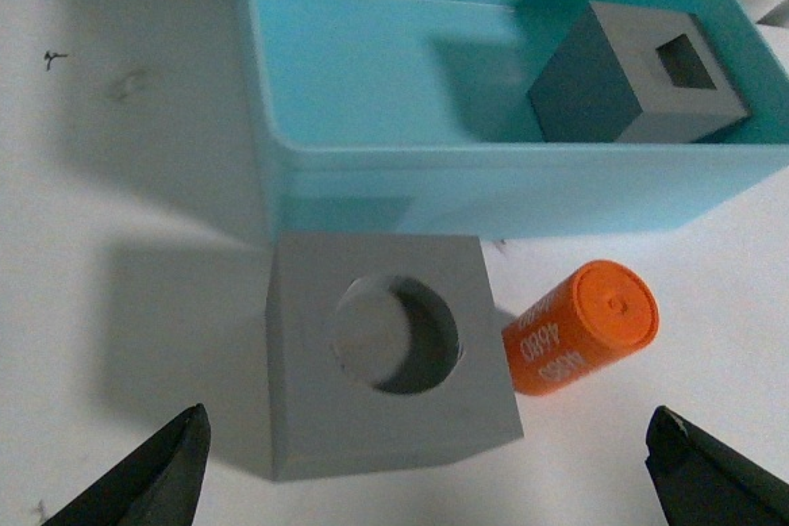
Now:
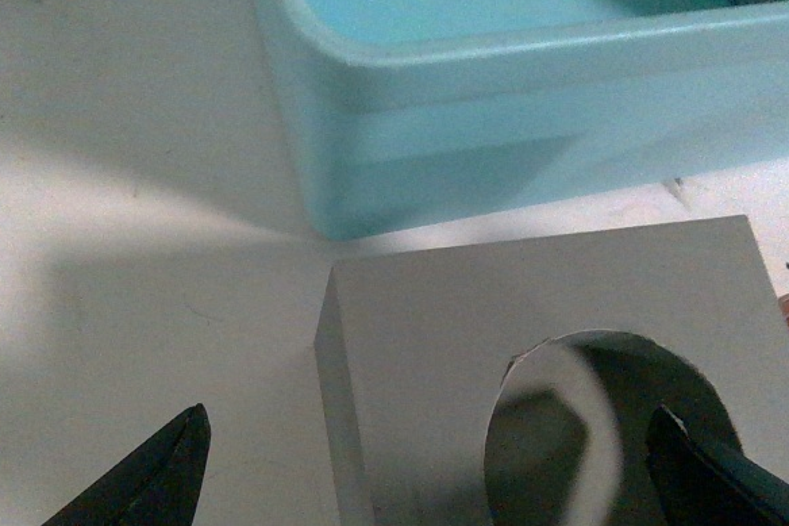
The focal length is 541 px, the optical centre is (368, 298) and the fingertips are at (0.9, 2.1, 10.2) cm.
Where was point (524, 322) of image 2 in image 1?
[362, 265]
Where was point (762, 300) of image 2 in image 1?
[479, 273]
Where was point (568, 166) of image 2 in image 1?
[422, 215]
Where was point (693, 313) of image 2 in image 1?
[443, 272]
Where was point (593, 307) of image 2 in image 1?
[395, 264]
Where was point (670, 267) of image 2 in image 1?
[435, 252]
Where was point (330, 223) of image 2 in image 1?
[282, 237]
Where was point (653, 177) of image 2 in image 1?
[486, 237]
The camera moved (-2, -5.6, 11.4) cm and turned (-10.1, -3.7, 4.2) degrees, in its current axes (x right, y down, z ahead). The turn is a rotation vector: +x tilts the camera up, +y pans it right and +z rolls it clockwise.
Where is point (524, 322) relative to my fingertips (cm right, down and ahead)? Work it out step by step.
In image 1: (362, 265)
Lens distortion: small
Corrected for the turn = (362, 265) rotated by (10.1, 3.7, -4.2) degrees = (391, 166)
Parallax in y = 166 - 322 = -156 px
Pixels from centre = 166 - 298 = -132 px
Depth = (focal length * move down - pixels from centre * move ahead) / parallax = (541 * (-5.6) - (-132) * 11.4) / (-156) = (-3029.6 - (-1504.8)) / (-156) = -1524.8 / (-156) = 9.8 cm
Right of the camera = (x - centre x) * depth / focal length = (524 - 368) * 9.8 / 541 = 2.8 cm
Down from the camera = (y - centre y) * depth / focal length = (322 - 298) * 9.8 / 541 = 0.4 cm
From the fingertips = (right, down, depth) - fingertips = (2.8, 0.4, 9.8) - (0.9, 2.1, 10.2) = (1.9, -1.7, -0.4) cm
Between the fingers? maybe
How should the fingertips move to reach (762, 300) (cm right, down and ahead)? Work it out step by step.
In image 1: (479, 273)
Lens distortion: small
Corrected for the turn = (479, 273) rotated by (10.1, 3.7, -4.2) degrees = (514, 165)
Parallax in x = 514 - 762 = -248 px
Pixels from centre = 514 - 368 = 146 px
Depth = (focal length * move right - pixels from centre * move ahead) / parallax = (541 * (-2) - 146 * 11.4) / (-248) = (-1082 - 1664.4) / (-248) = -2746.4 / (-248) = 11.1 cm
Right of the camera = (x - centre x) * depth / focal length = (762 - 368) * 11.1 / 541 = 8.1 cm
Down from the camera = (y - centre y) * depth / focal length = (300 - 298) * 11.1 / 541 = 0.0 cm
From the fingertips = (right, down, depth) - fingertips = (8.1, 0.0, 11.1) - (0.9, 2.1, 10.2) = (7.2, -2.1, 0.9) cm
Between the fingers? no
